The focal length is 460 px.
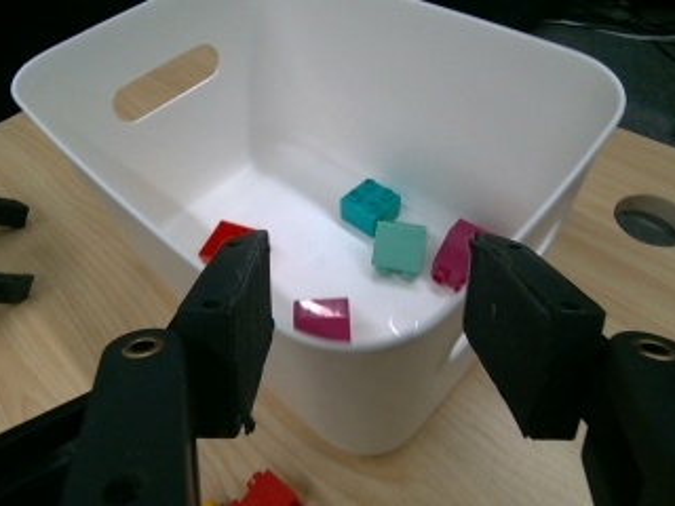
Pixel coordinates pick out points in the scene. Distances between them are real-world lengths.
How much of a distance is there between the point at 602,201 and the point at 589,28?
5.496 feet

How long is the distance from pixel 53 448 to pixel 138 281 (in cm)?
29.0

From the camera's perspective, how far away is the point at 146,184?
0.329m

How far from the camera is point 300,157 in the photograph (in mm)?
385

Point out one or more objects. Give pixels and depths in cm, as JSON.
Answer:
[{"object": "white tub", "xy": [560, 127], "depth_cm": 22.2}]

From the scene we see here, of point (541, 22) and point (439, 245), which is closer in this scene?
point (439, 245)

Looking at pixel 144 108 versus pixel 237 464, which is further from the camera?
pixel 144 108

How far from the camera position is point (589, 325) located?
0.070 meters

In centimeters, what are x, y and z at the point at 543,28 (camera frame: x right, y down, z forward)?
(75.0, -82.0, 166.9)

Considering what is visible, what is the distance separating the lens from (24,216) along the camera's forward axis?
1.213 ft

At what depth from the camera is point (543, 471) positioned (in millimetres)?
234

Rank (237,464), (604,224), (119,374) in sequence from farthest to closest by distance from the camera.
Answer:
(604,224) > (237,464) > (119,374)

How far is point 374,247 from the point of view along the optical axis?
299 millimetres

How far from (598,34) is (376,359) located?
1924 mm

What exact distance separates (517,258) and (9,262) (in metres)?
0.397

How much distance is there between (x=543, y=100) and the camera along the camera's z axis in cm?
22.2

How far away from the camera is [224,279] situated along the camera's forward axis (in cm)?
8.2

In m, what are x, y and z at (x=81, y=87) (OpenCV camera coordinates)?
(-0.150, -0.097, 0.265)
